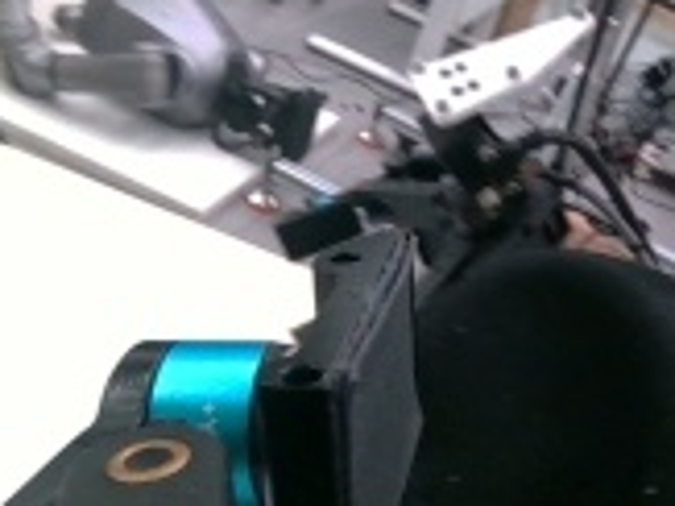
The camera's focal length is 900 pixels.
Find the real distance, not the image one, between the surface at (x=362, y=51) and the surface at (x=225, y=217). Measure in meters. 1.435 meters
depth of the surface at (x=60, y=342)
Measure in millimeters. 537 millimeters
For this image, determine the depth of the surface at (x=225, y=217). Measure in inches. 76.7 inches
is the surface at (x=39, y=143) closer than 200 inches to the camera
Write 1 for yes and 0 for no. 1
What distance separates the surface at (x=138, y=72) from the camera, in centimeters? 203.2 centimeters
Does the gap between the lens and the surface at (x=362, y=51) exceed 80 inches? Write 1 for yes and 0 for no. 1
